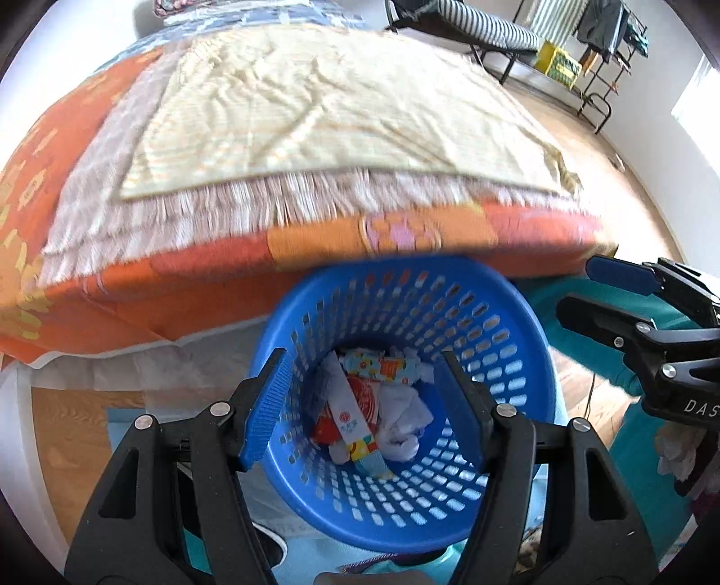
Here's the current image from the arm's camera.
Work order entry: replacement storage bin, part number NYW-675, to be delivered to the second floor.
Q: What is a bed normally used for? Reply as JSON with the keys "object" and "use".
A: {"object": "bed", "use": "sleeping or resting"}
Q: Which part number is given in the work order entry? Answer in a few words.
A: NYW-675
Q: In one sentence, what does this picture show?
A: Black gripper jaws are held in front of a blue plastic basket with crumpled wrappers and tissues in it, beside a bed covered with layered cloths.
Q: From the camera, how far is the spot at pixel [194, 177], in millimeters?
A: around 155 mm
Q: How much distance separates the camera from the bed @ [315, 135], in millimeters?
A: around 188 mm
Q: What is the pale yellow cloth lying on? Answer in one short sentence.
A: It is lying on the bed, over other covers.
